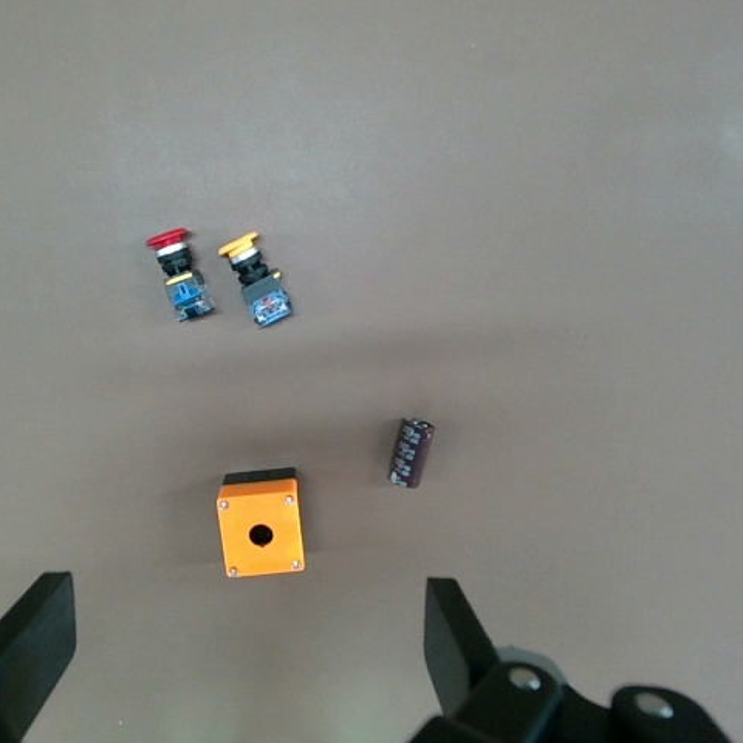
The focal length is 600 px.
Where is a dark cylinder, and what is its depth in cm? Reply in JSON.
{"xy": [414, 449], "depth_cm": 55.9}
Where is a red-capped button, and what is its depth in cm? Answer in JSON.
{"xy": [178, 271], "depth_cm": 52.8}
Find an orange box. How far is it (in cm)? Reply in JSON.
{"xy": [262, 528], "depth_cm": 55.0}
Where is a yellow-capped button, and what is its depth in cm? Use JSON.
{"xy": [253, 279], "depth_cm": 53.2}
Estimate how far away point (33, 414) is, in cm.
57.8
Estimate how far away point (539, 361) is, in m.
0.57
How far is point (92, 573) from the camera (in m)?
0.61
